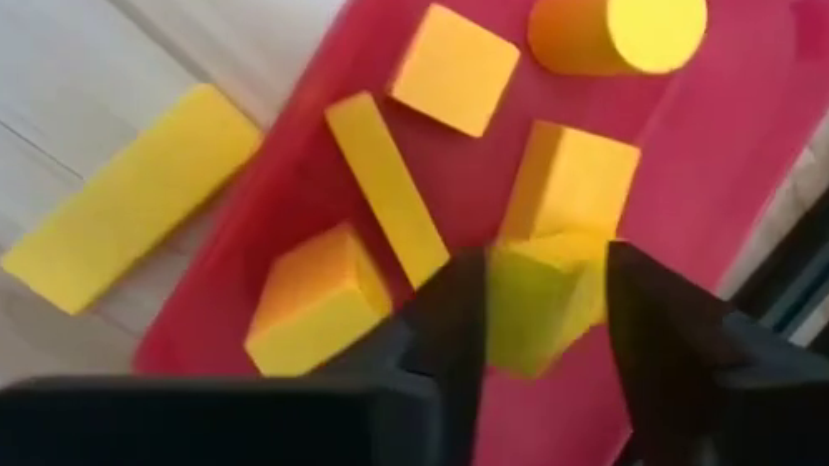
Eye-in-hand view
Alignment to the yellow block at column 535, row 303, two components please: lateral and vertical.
Left 0.2 centimetres / down 0.4 centimetres.
